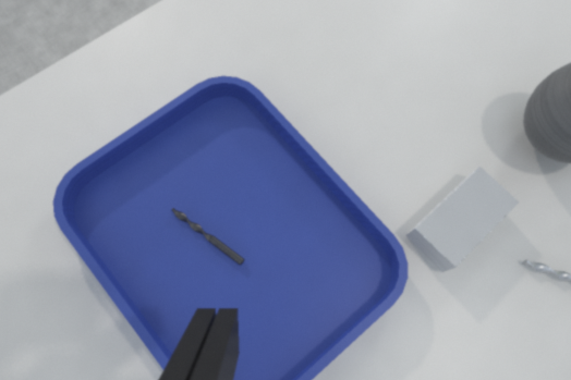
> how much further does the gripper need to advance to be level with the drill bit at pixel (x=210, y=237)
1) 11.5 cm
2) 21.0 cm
1
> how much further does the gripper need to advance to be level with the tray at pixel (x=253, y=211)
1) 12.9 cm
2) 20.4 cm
1
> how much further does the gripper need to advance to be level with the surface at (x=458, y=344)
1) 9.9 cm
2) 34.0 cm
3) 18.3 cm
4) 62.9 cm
1
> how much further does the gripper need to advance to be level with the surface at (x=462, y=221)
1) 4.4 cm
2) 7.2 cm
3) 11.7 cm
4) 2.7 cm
3
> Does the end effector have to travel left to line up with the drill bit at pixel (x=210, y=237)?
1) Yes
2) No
1
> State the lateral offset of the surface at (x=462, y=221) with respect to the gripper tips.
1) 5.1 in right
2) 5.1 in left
1
